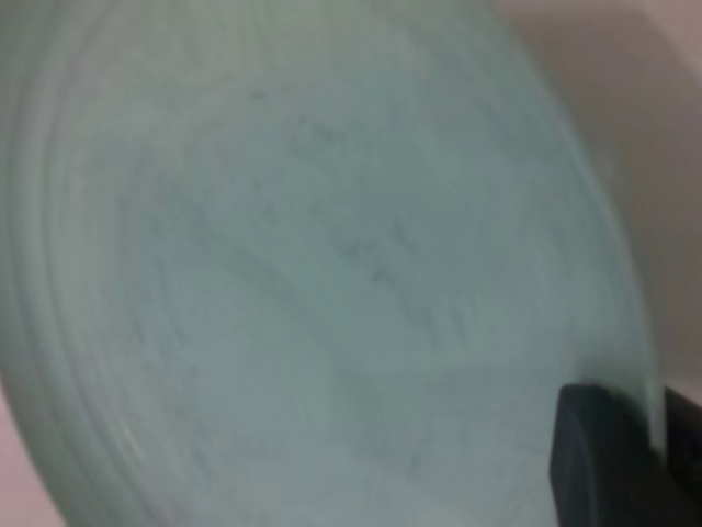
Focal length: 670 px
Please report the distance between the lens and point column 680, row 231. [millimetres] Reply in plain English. In camera coordinates, point column 680, row 231 has a depth of 135 millimeters.
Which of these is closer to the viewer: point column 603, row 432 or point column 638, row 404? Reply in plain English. Of the two, point column 603, row 432 and point column 638, row 404, the one nearest the camera is point column 603, row 432.
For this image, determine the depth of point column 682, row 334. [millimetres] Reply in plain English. Point column 682, row 334 is at a depth of 134 millimeters.
